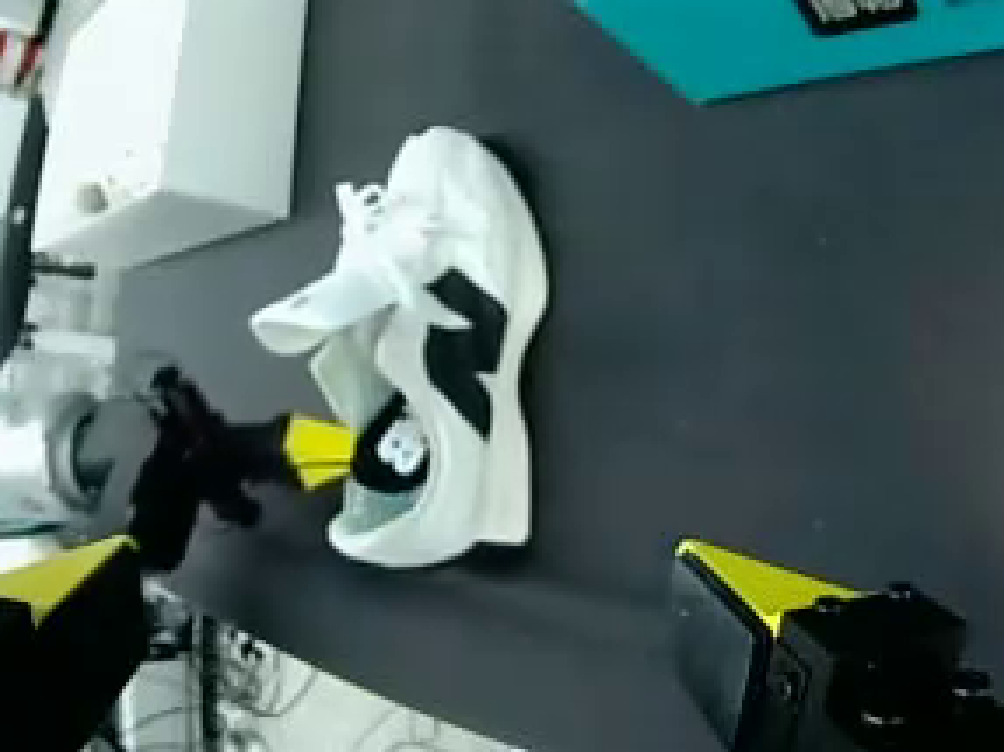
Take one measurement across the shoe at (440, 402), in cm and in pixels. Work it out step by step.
Real size ≈ 24.9 cm
Edges: (360, 185), (492, 543)
Size in the image = sqrt((492 - 360)^2 + (543 - 185)^2) = 382 px
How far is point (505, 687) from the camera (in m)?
0.443
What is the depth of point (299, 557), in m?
0.613
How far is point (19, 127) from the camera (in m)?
1.653
